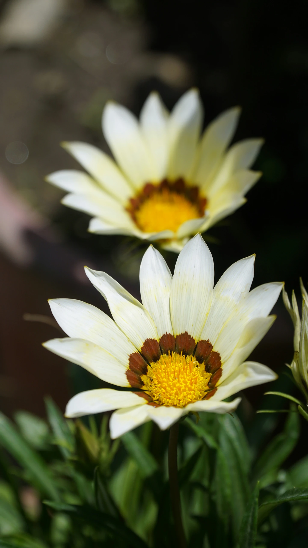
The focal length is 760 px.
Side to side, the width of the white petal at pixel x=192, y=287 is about 1.2 cm.
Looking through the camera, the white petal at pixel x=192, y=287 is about 22.5 cm away.
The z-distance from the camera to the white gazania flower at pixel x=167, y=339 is 23.2 cm.
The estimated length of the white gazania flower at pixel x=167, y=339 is 7.1 cm.
